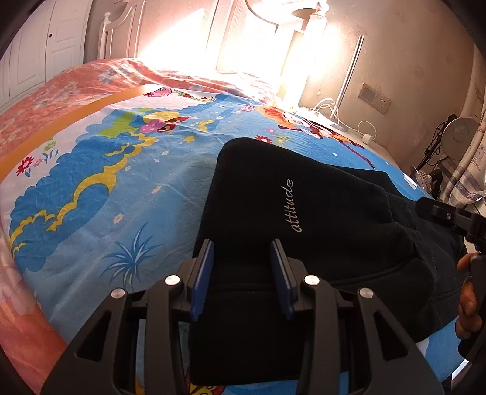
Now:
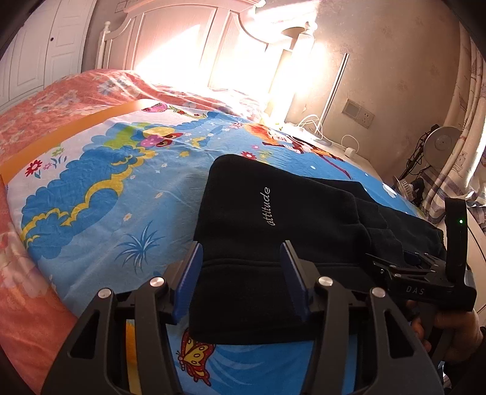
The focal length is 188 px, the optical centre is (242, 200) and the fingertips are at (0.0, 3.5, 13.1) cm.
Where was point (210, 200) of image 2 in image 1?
[219, 195]
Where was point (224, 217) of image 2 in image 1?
[237, 222]
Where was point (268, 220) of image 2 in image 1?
[292, 223]
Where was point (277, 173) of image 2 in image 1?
[300, 160]
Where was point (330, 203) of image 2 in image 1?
[362, 199]
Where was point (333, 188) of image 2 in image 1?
[363, 181]
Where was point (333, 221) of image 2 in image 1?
[367, 221]
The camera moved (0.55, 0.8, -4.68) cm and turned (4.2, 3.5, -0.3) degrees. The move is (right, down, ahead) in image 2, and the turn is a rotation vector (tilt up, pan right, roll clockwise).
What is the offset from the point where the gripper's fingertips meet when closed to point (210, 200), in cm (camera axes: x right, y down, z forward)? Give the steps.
Same point in image 1: (219, 195)
Lens distortion: small
Corrected for the turn = (219, 195) rotated by (-4.2, -3.5, 0.3) degrees = (207, 209)
Disparity in y = 209 - 200 = 9 px, too small to triangulate
Depth by eye ≈ 19.4 cm
Right of the camera = (x - centre x) · depth / focal length = (210 - 242) · 19.4 / 188 = -3.3 cm
Down from the camera = (y - centre y) · depth / focal length = (200 - 200) · 19.4 / 188 = 0.0 cm
From the fingertips = (right, down, depth) - fingertips = (-3.3, 0.0, 19.4) - (0.0, 3.5, 13.1) = (-3.3, -3.5, 6.3) cm
Is that point where the fingertips would close? no
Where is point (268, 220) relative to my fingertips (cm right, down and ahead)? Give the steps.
Same point in image 1: (292, 223)
Lens distortion: small
Corrected for the turn = (292, 223) rotated by (-4.2, -3.5, 0.3) degrees = (280, 237)
Disparity in y = 237 - 220 = 17 px
Pixels from centre = 237 - 200 = 37 px
Depth = (focal length · move down - pixels from centre · move ahead) / disparity = (188 · 0.8 - 37 · (-4.68)) / 17 = (150.4 - (-173.16)) / 17 = 323.56 / 17 = 19.0 cm
Right of the camera = (x - centre x) · depth / focal length = (268 - 242) · 19.0 / 188 = 2.6 cm
Down from the camera = (y - centre y) · depth / focal length = (220 - 200) · 19.0 / 188 = 2.0 cm
From the fingertips = (right, down, depth) - fingertips = (2.6, 2.0, 19.0) - (0.0, 3.5, 13.1) = (2.6, -1.5, 5.9) cm
Is that point where the fingertips would close? no
